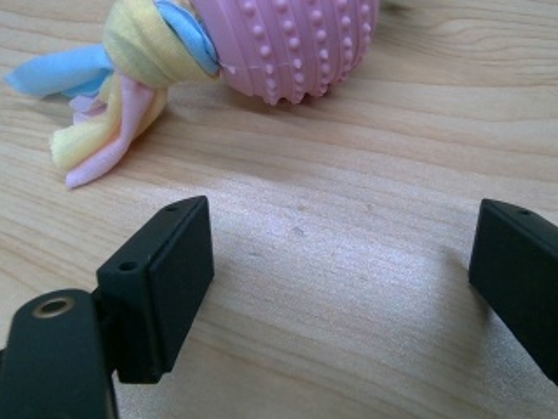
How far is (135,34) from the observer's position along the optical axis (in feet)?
0.325

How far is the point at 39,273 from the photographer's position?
109 millimetres

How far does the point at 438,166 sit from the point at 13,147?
139 mm

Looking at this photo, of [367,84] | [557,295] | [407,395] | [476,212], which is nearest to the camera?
[557,295]

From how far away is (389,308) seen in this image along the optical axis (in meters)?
0.097

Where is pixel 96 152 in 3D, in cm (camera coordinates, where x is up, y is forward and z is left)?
(1.7, 11.8, 5.4)

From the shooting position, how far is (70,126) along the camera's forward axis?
0.123 m

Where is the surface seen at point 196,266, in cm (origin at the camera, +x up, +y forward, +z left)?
(-1.2, 8.2, 1.7)

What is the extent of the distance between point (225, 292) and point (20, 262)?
0.059m

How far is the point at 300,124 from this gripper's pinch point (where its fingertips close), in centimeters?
4.1

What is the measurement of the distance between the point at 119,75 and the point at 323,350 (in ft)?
0.301

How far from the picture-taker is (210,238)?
90 millimetres

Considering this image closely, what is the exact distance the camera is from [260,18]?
9.3 centimetres

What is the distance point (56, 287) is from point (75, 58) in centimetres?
6.7

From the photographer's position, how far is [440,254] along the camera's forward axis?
10.3cm

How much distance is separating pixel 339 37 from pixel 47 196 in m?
0.098

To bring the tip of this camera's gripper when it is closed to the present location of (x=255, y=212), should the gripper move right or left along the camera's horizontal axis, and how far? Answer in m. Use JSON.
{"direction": "left", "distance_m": 0.025}

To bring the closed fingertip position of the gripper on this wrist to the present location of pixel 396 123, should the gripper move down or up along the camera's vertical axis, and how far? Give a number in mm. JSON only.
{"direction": "up", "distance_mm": 36}

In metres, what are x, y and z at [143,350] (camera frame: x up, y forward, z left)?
(-0.023, 0.064, 0.022)

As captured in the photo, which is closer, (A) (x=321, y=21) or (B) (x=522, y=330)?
(B) (x=522, y=330)

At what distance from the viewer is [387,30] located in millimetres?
149

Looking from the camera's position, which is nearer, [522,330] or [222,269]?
[522,330]

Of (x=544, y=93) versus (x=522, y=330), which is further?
(x=544, y=93)

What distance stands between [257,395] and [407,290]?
1.82 inches

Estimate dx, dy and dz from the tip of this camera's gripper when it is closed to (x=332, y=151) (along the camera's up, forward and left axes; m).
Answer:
(0.025, 0.011, 0.001)

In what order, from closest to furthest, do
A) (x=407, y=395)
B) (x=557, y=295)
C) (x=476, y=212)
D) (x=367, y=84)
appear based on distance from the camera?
(x=557, y=295)
(x=407, y=395)
(x=476, y=212)
(x=367, y=84)

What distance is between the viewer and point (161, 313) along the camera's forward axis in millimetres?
65
